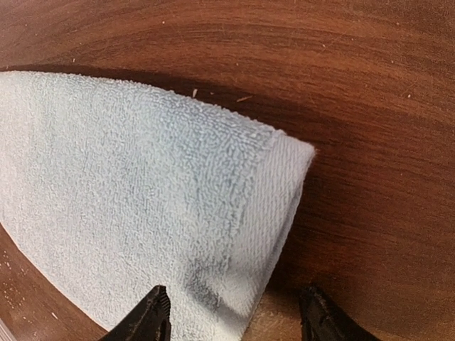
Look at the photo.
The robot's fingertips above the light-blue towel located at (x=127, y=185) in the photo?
no
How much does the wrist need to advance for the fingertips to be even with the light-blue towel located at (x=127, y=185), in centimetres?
3.4 cm
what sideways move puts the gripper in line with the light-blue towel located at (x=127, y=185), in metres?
0.052 m left
